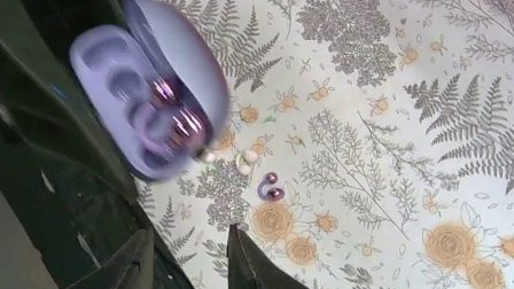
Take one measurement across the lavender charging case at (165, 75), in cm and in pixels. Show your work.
Physical size ≈ 4.8 cm
Edge pixels: (100, 118), (208, 48)
Size in the image = √((208 - 100)² + (118 - 48)²) = 129 px
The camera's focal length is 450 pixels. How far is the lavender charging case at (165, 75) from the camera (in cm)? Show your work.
Distance from the camera = focal length × physical size / size in the image = 450 × 4.8 / 129 = 16.7 cm
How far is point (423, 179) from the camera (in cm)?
44.5
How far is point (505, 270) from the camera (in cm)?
42.2
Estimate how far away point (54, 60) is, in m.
0.176
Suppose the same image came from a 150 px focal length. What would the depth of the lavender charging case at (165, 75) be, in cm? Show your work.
Distance from the camera = focal length × physical size / size in the image = 150 × 4.8 / 129 = 5.6 cm
